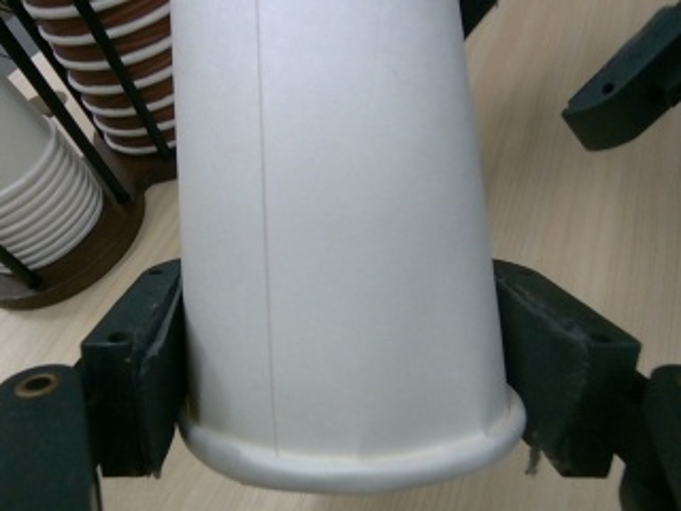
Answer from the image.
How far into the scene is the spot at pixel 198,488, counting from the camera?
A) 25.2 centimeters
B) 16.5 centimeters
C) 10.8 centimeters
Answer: B
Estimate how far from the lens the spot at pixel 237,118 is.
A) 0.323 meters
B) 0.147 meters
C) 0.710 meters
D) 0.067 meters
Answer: D
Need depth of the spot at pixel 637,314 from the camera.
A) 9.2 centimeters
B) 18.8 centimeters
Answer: B
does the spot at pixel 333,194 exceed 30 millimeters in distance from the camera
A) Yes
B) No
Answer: A
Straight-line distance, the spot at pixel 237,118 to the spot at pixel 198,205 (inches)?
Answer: 0.6 inches.
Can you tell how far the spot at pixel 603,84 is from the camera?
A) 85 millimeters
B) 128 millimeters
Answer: B
